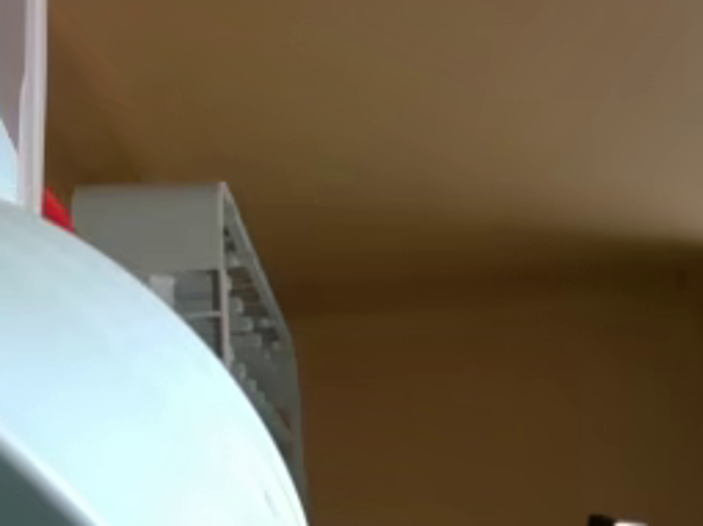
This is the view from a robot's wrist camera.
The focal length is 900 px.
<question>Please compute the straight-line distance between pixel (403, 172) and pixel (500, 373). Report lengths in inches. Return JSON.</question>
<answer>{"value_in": 16.0}</answer>
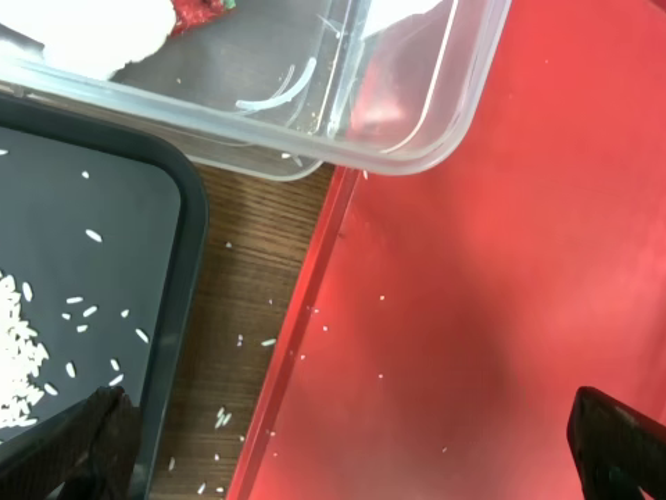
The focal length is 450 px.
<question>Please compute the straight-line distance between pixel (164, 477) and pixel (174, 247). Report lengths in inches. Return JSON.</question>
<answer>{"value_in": 4.2}</answer>
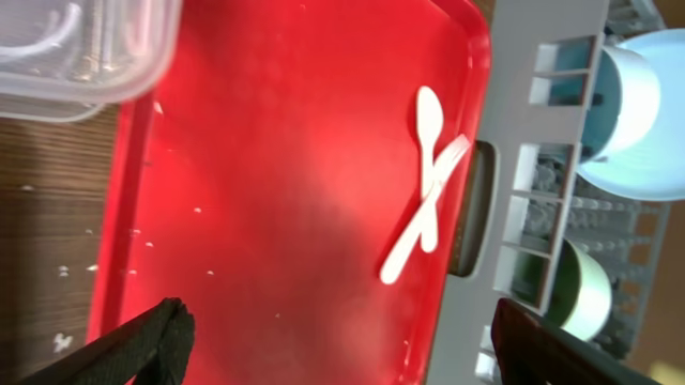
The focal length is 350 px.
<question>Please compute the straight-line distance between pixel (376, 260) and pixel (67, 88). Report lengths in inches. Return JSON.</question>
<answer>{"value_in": 10.2}</answer>
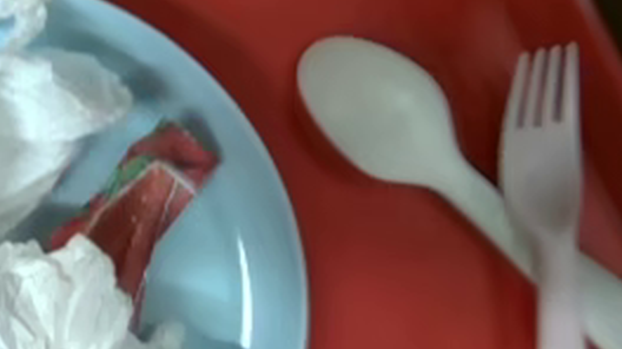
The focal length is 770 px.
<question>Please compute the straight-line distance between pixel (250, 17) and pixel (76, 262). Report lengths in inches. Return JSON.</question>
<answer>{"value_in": 3.4}</answer>
